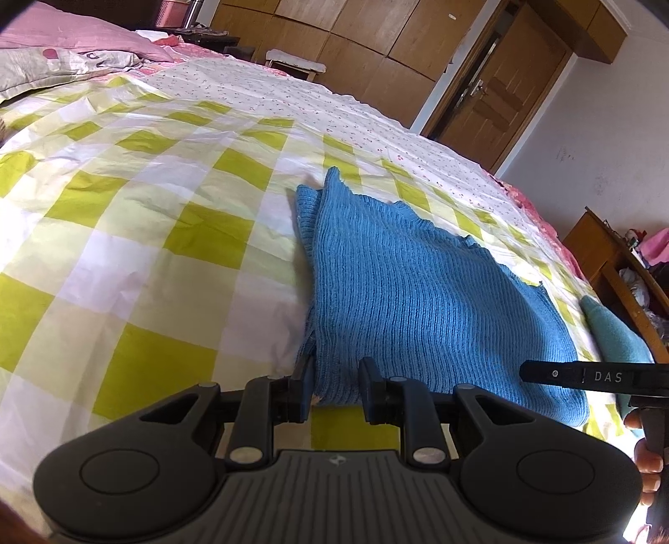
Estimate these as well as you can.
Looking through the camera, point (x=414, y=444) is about 6.4 cm away.
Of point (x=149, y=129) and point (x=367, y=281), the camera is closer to point (x=367, y=281).
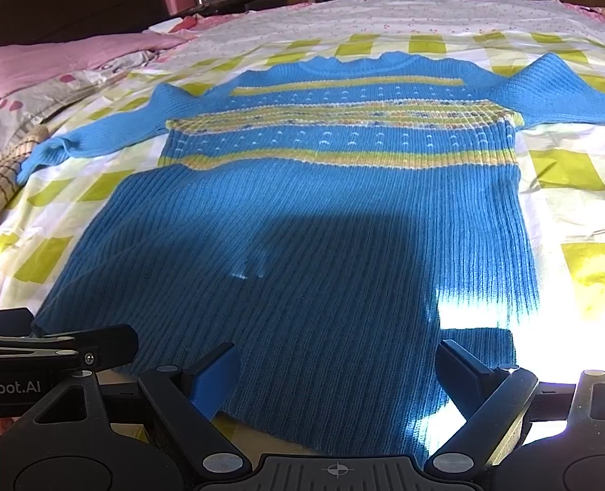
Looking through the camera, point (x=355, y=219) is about 24.0 cm away.
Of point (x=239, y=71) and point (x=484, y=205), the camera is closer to point (x=484, y=205).
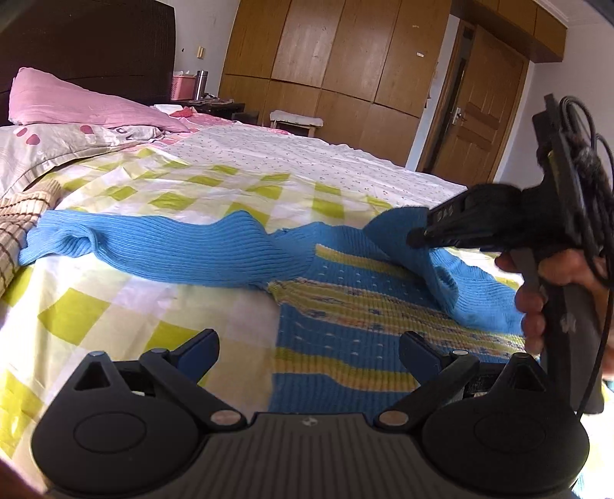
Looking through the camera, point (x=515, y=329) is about 29.6 cm away.
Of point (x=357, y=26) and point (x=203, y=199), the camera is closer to point (x=203, y=199).
